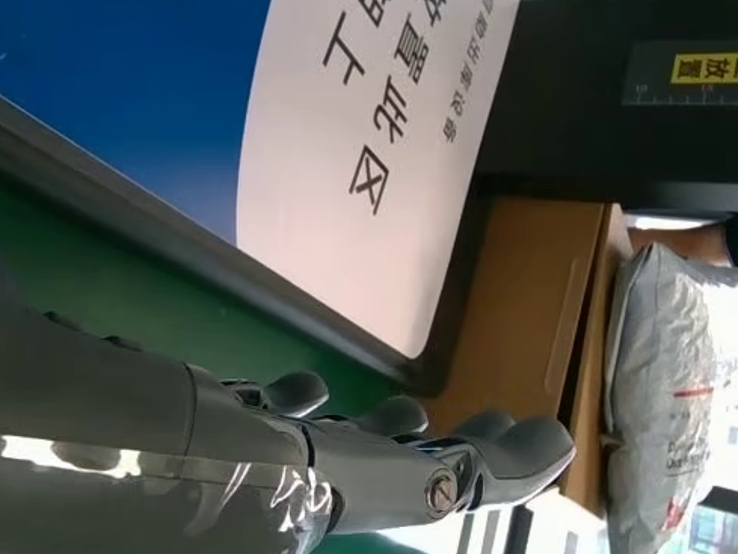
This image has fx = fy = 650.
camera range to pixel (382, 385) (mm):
447
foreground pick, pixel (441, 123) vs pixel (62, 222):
pixel (62, 222)
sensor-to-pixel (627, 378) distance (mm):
449
